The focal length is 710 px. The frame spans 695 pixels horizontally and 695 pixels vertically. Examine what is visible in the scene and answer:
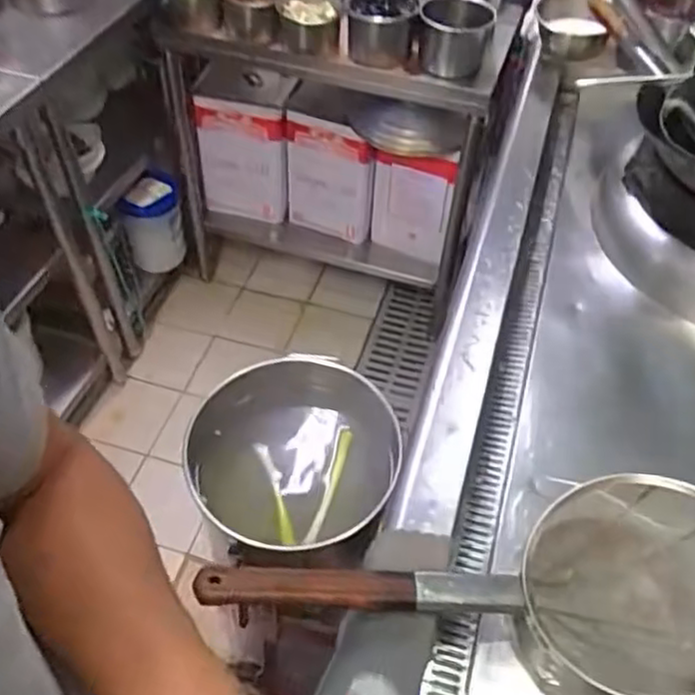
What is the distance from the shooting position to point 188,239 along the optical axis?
1.862 m

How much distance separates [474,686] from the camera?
29.33 inches

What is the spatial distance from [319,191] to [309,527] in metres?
1.014

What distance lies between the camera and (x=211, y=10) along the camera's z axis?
145.5cm

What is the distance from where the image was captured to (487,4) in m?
1.437

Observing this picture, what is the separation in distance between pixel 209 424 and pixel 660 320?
0.690 meters

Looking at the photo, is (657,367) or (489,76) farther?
(489,76)

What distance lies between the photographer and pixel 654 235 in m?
1.075

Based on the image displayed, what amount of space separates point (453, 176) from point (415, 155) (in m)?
0.099

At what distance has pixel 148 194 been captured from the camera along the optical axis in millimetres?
1804

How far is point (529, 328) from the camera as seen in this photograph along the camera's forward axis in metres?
1.022

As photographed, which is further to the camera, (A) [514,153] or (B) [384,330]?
(B) [384,330]

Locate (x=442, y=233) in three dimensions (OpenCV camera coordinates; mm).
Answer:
(234, -280, 1738)

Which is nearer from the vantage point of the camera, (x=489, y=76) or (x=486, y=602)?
(x=486, y=602)

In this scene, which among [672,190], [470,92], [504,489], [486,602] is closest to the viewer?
[486,602]

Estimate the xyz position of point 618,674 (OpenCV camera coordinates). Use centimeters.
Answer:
(26.8, 32.3, 70.0)

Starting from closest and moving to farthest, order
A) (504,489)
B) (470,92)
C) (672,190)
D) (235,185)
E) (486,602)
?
(486,602) < (504,489) < (672,190) < (470,92) < (235,185)

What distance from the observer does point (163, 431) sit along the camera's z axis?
5.957ft

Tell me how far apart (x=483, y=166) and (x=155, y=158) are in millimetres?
824

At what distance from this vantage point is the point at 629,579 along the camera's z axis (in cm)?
76.9

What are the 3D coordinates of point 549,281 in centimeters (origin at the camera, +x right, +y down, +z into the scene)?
(32.2, -10.6, 113.0)

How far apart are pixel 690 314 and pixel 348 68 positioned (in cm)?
81.8

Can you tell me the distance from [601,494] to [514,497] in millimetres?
103
